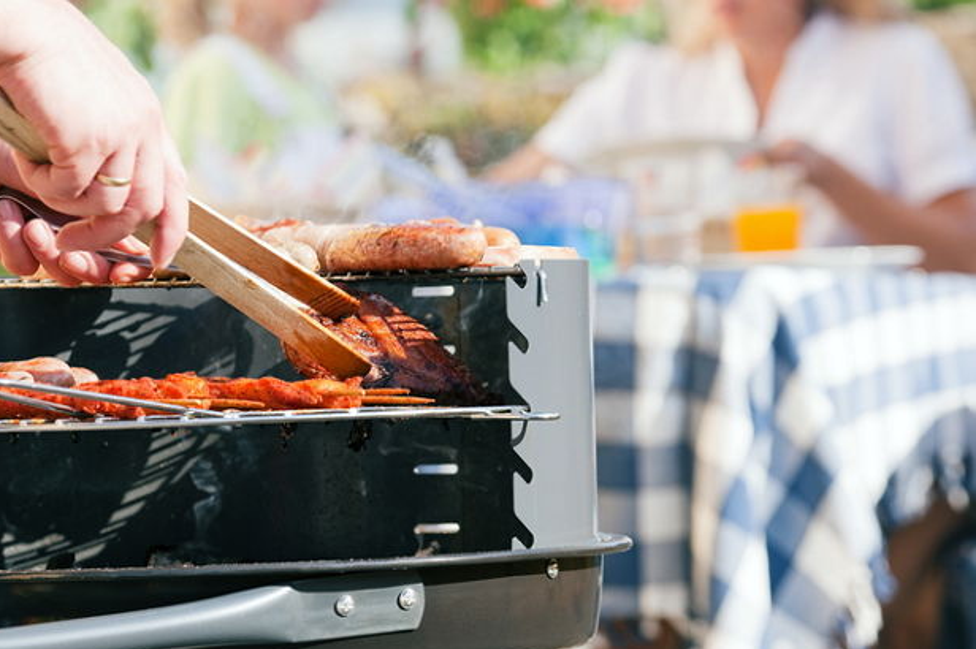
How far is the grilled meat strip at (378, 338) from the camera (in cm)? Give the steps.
Endpoints: (283, 347), (488, 389)
Physical span ≈ 11.6 cm
Span in pixels = √((488 − 283)² + (389 − 347)²) = 209 px
Focal length ≈ 3560 px
Distance = focal length × physical span ÷ span in pixels = 3560 × 11.6 ÷ 209 = 197.6 cm
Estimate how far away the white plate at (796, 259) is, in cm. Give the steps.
Endpoints: (699, 258), (921, 256)
Physical span ≈ 19.4 cm
Span in pixels = √((921 − 699)² + (258 − 256)²) = 222 px
Distance = focal length × physical span ÷ span in pixels = 3560 × 19.4 ÷ 222 = 311.1 cm
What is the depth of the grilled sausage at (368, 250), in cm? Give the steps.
Endpoints: (257, 236), (486, 236)
Physical span ≈ 12.8 cm
Span in pixels = 486 − 257 = 229 px
Distance = focal length × physical span ÷ span in pixels = 3560 × 12.8 ÷ 229 = 199.0 cm
